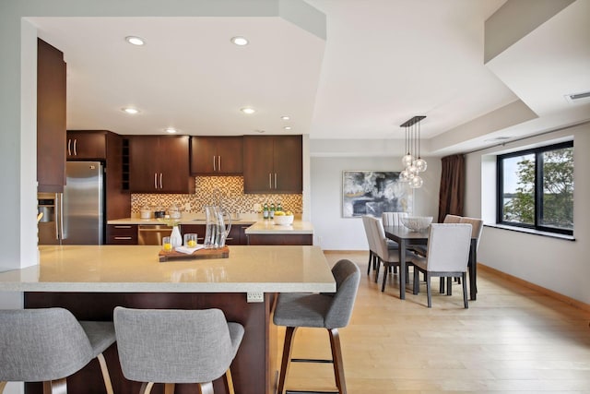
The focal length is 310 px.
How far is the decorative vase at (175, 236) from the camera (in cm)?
205.1
